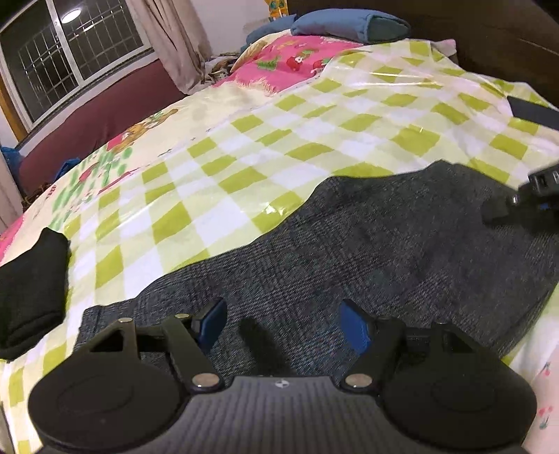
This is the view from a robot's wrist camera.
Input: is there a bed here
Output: yes
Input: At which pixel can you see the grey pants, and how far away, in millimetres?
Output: column 349, row 251, 199 millimetres
